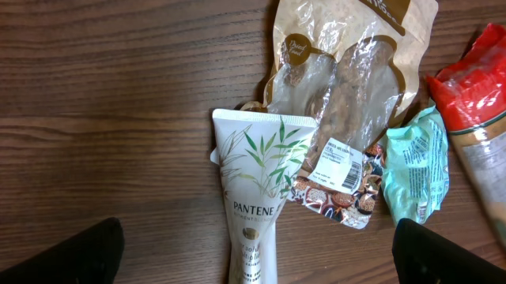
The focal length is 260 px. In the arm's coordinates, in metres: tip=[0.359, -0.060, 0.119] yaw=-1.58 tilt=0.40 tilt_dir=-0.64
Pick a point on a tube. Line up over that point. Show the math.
Tube: pixel (262, 139)
Spot straight below the gripper: (219, 165)
Error right in the picture: about 0.033 m
Error up in the picture: about 0.021 m
Picture right, in the arm's axes = (cos(yaw), sin(yaw)) = (cos(-1.58), sin(-1.58)) = (-0.009, -1.000)
Picture up, in the arm's axes = (-sin(yaw), cos(yaw)) = (1.000, -0.009)
Move = error right * picture right + error up * picture up = 0.033 * (-0.009, -1.000) + 0.021 * (1.000, -0.009) = (0.021, -0.033) m
Goal = tip + move = (0.359, -0.060) + (0.021, -0.033) = (0.380, -0.093) m
Distance to move = sqrt(0.021^2 + (-0.033)^2) = 0.039 m
Lined up already (within 0.02 m)? 0.039 >= 0.02, so no
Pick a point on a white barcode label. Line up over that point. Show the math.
White barcode label: pixel (336, 173)
Spot straight below the gripper: (219, 165)
Error right in the picture: about 0.098 m
Error up in the picture: about -0.010 m
Picture right, in the arm's axes = (cos(yaw), sin(yaw)) = (cos(-1.58), sin(-1.58)) = (-0.009, -1.000)
Picture up, in the arm's axes = (-sin(yaw), cos(yaw)) = (1.000, -0.009)
Move = error right * picture right + error up * picture up = 0.098 * (-0.009, -1.000) + (-0.010) * (1.000, -0.009) = (-0.011, -0.098) m
Goal = tip + move = (0.359, -0.060) + (-0.011, -0.098) = (0.348, -0.158) m
Distance to move = sqrt((-0.011)^2 + (-0.098)^2) = 0.099 m
Lined up already (within 0.02 m)? 0.099 >= 0.02, so no
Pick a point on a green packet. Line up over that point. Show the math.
Green packet: pixel (415, 173)
Spot straight below the gripper: (219, 165)
Error right in the picture: about 0.182 m
Error up in the picture: about -0.014 m
Picture right, in the arm's axes = (cos(yaw), sin(yaw)) = (cos(-1.58), sin(-1.58)) = (-0.009, -1.000)
Picture up, in the arm's axes = (-sin(yaw), cos(yaw)) = (1.000, -0.009)
Move = error right * picture right + error up * picture up = 0.182 * (-0.009, -1.000) + (-0.014) * (1.000, -0.009) = (-0.016, -0.182) m
Goal = tip + move = (0.359, -0.060) + (-0.016, -0.182) = (0.343, -0.242) m
Distance to move = sqrt((-0.016)^2 + (-0.182)^2) = 0.183 m
Lined up already (within 0.02 m)? 0.183 >= 0.02, so no
